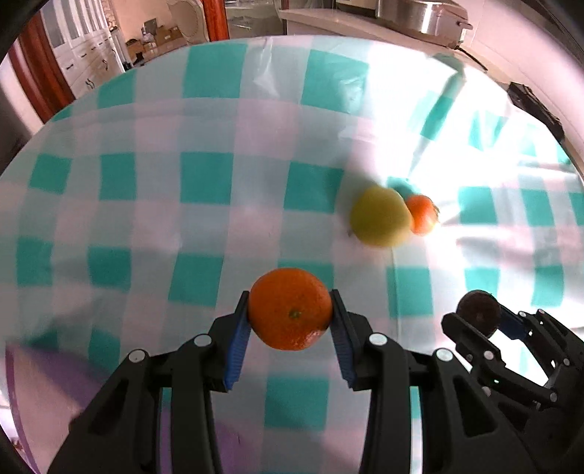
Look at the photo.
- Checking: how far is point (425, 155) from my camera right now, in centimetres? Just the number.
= 21.2
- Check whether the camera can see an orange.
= yes
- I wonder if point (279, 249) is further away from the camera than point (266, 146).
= yes
